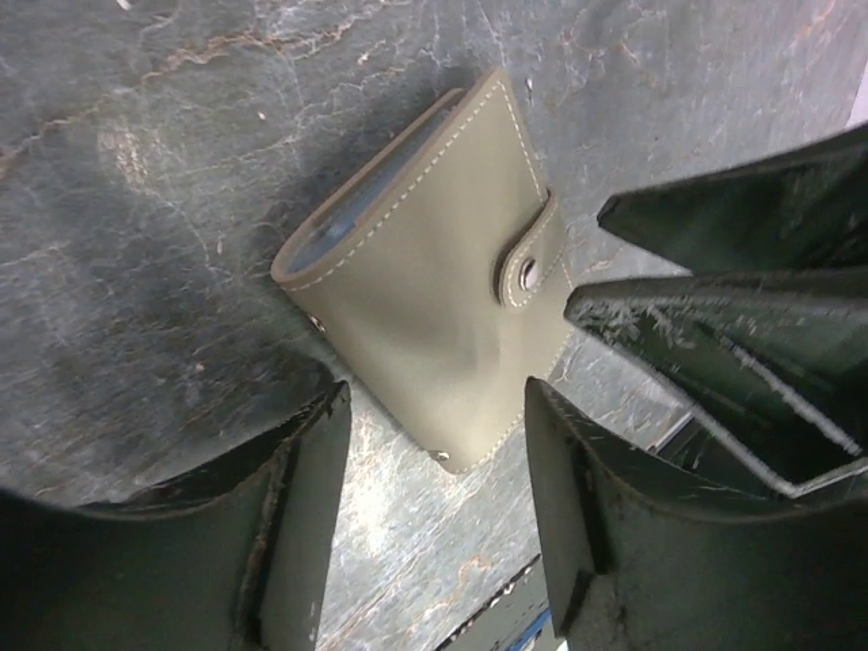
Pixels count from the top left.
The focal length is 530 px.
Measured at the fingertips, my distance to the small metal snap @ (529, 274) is five centimetres.
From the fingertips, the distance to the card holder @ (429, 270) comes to four centimetres.
